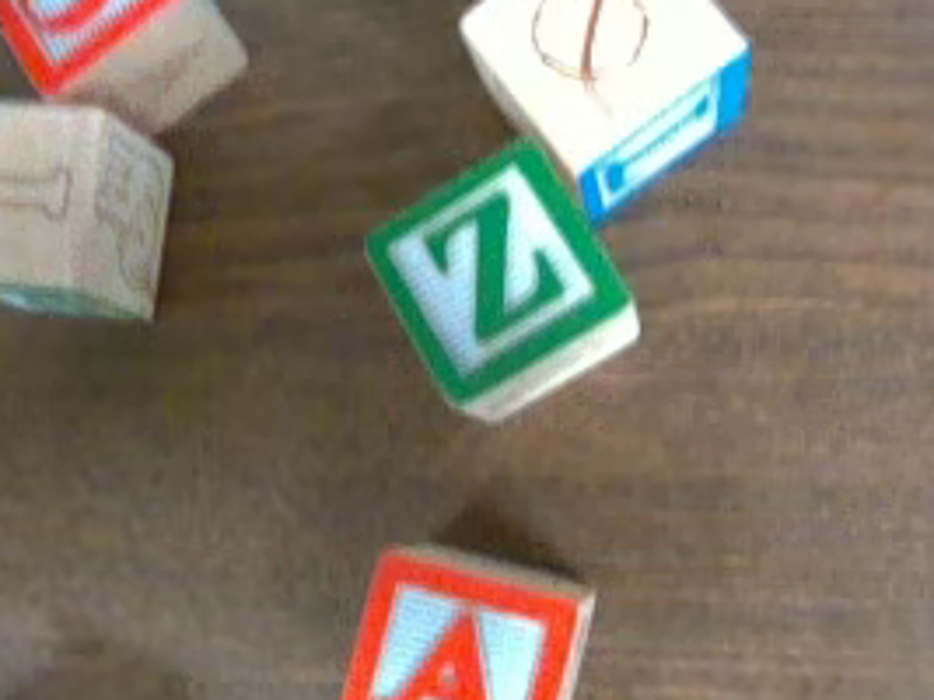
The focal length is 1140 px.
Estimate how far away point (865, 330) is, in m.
0.182
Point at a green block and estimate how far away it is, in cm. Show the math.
Location: (508, 295)
Edges: (410, 339), (591, 232)
Span in the image = sqrt((591 - 410)^2 + (339 - 232)^2) = 210 px
True span ≈ 3.0 cm
Distance from the camera = focal length * true span / span in the image = 1140 * 3.0 / 210 = 16.3 cm
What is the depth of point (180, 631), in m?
0.206
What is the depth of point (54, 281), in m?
0.186
